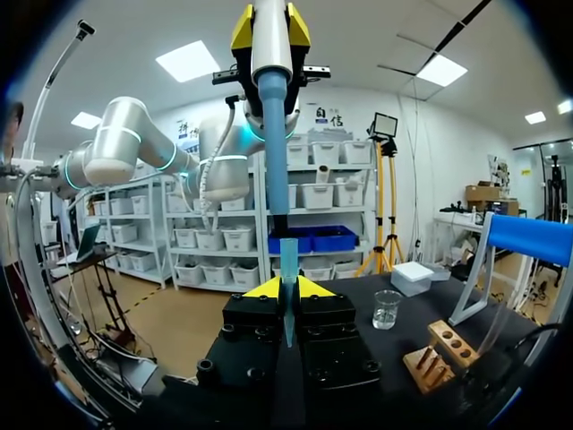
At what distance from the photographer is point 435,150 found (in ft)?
7.24

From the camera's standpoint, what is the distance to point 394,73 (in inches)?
66.19

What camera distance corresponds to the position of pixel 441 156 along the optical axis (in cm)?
220.5

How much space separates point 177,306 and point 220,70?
2.71 meters

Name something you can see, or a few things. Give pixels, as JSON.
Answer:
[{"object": "thin clear test tube", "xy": [288, 305]}]

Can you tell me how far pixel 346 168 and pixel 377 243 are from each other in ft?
2.60

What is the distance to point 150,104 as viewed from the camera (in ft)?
6.51

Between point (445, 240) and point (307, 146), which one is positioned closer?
point (307, 146)

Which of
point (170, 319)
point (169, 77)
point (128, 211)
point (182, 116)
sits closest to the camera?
point (170, 319)

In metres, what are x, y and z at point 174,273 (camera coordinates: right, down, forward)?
(-1.437, 0.801, 1.922)

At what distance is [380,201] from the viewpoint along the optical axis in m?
1.65

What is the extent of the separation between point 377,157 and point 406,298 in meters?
1.50

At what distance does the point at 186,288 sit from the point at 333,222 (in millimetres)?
2063

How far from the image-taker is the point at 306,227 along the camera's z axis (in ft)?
7.59

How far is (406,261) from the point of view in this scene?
7.504 ft

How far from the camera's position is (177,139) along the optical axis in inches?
92.47

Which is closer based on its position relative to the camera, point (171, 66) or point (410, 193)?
point (171, 66)

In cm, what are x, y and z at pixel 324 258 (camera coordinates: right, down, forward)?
(39.3, 56.6, 209.0)
